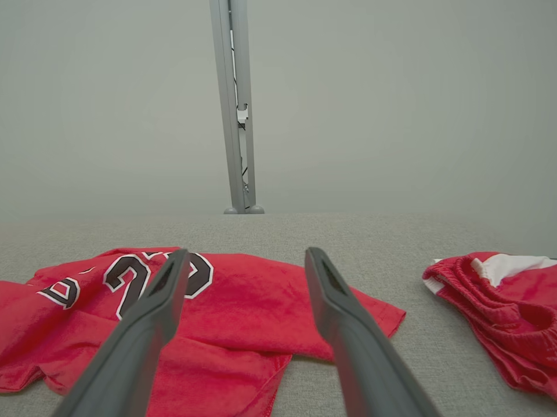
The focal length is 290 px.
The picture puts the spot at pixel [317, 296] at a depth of 8.9 cm.
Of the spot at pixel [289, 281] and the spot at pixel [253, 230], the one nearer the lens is the spot at pixel [289, 281].
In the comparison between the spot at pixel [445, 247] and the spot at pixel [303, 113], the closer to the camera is the spot at pixel [445, 247].
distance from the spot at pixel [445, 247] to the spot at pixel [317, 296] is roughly 36.4 cm
